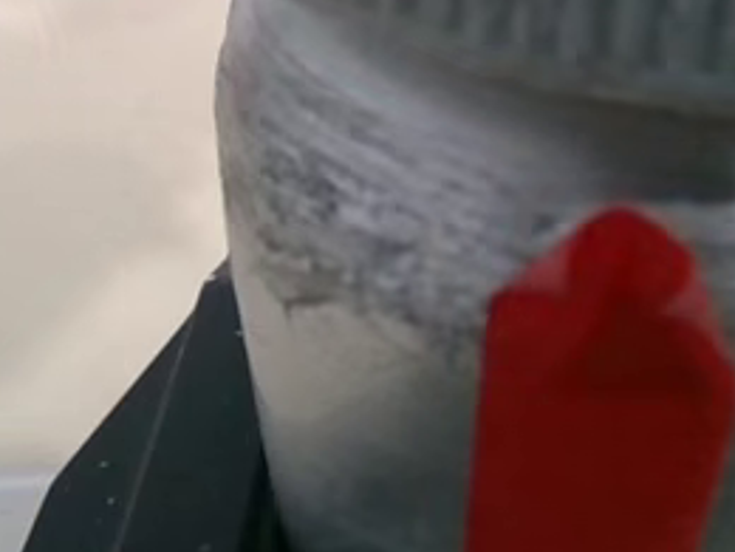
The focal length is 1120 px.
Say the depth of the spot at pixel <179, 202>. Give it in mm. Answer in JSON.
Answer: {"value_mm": 292}
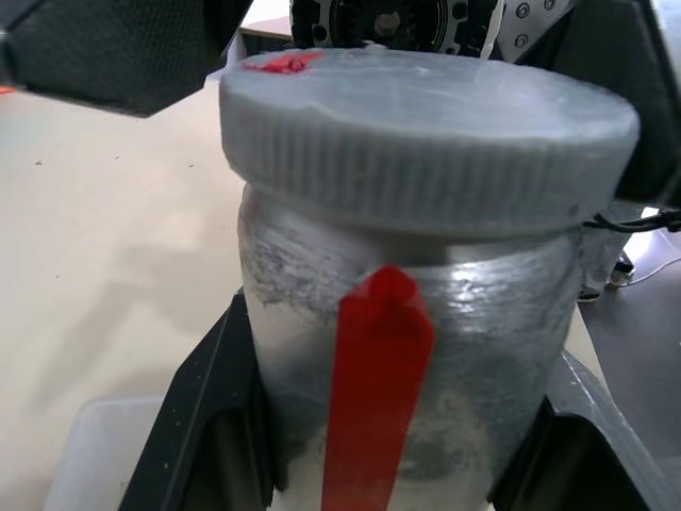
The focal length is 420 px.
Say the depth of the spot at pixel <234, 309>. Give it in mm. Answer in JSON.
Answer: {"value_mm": 77}
